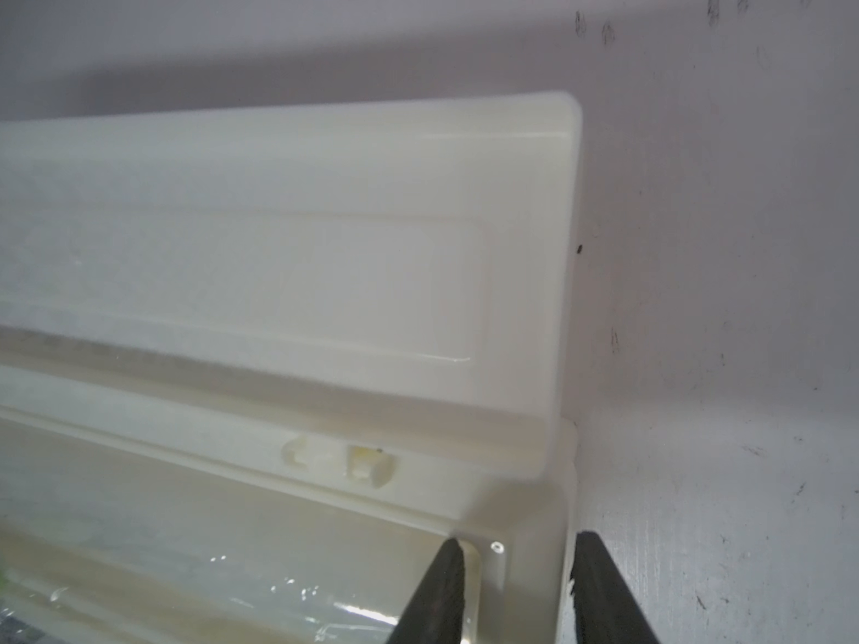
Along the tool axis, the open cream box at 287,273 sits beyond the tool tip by 5.2 centimeters.
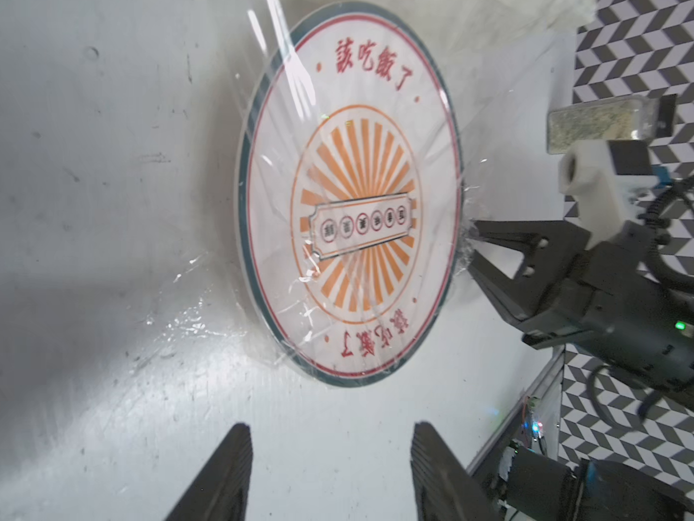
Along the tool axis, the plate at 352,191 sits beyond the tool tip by 11.5 centimeters.
